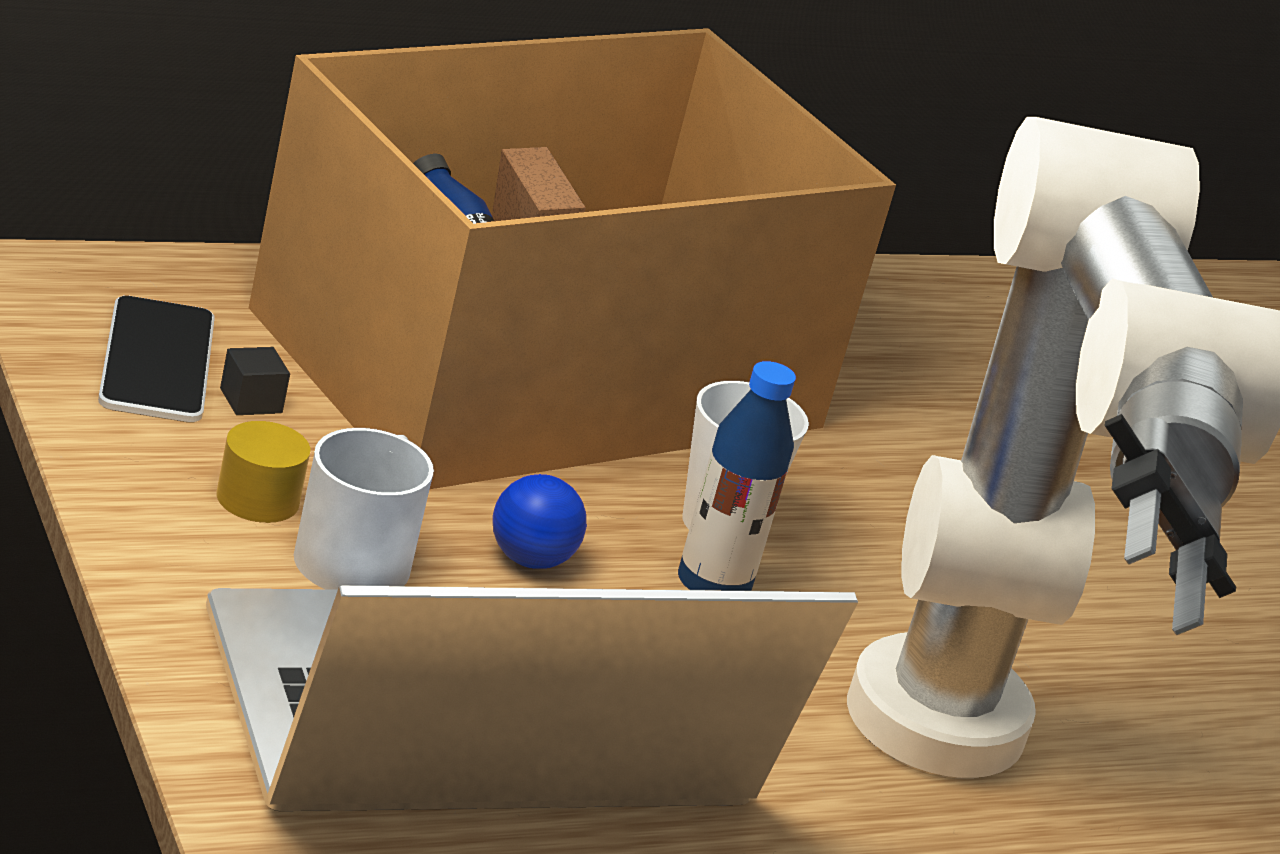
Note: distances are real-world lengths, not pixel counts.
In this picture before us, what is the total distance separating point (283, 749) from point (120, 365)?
0.509m

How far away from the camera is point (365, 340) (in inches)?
91.70

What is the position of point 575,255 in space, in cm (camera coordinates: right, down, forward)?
(-4.6, -12.2, 226.1)

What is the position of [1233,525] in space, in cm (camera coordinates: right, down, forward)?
(47.2, 7.8, 253.2)

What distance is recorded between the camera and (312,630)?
211.1 cm

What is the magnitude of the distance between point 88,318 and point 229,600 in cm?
37.7

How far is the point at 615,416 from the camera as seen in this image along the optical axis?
2.377 m

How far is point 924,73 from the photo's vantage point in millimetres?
3000

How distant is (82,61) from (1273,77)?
1.197m

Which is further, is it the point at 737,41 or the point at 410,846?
the point at 737,41

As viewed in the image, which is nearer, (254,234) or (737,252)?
(737,252)

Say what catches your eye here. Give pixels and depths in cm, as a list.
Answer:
- bottle (741, 486): 222.2 cm
- mug (362, 509): 213.8 cm

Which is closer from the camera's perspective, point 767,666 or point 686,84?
point 767,666

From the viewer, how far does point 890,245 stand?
310.2cm

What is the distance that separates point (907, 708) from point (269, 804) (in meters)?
0.454

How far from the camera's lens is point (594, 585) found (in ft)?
7.394

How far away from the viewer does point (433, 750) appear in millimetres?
1950

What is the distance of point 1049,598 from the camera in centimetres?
209.3
